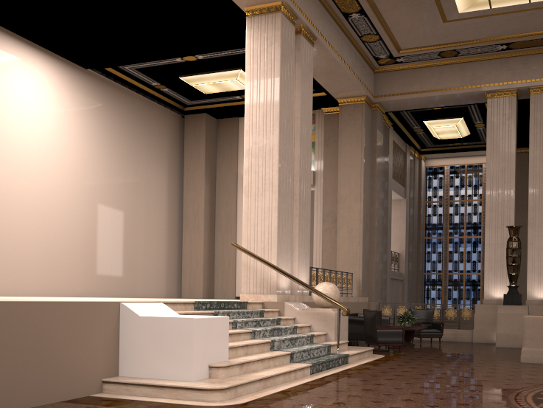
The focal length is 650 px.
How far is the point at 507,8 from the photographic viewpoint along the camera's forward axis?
14.6m

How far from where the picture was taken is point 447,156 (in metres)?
24.4

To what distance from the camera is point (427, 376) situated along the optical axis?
858 cm

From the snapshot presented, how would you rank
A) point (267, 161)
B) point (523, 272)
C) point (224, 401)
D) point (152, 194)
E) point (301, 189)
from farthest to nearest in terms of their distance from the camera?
point (523, 272), point (152, 194), point (301, 189), point (267, 161), point (224, 401)

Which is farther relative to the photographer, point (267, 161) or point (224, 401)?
point (267, 161)

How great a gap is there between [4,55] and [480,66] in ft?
36.6

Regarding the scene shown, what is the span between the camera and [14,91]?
45.4 feet

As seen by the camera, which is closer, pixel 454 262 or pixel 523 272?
pixel 523 272

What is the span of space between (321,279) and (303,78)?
4.32 metres

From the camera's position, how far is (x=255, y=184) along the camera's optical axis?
39.5 ft

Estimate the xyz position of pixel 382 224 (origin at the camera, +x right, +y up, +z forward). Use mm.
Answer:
(3231, -600, 18905)

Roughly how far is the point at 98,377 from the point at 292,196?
6.53 m

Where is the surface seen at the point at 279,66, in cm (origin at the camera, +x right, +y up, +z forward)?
(15, 244, 1216)

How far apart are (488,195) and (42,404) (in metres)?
13.3

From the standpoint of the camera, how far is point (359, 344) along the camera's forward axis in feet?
47.4

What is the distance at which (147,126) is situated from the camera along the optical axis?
59.8 feet

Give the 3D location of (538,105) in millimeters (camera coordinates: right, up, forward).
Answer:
(6597, 2396, 16457)

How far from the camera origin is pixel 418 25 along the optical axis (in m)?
15.5

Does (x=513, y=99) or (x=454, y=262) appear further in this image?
(x=454, y=262)

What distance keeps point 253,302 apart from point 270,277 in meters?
0.64

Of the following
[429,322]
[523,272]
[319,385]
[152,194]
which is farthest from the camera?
[523,272]

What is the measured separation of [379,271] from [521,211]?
24.6 ft

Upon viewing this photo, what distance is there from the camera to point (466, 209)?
941 inches
